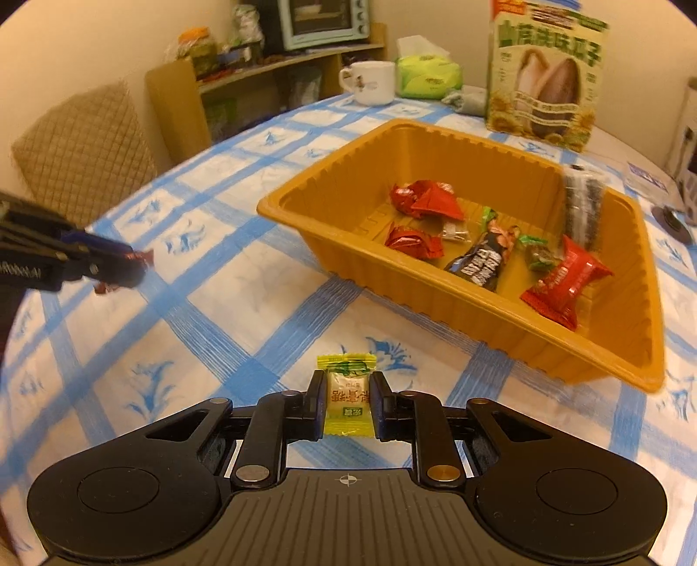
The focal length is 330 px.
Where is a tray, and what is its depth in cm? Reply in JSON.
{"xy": [337, 205], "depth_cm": 26.2}
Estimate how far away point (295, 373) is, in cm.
20.1
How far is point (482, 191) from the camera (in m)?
0.297
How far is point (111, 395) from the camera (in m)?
0.193
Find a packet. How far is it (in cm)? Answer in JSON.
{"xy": [347, 417], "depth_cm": 12.9}
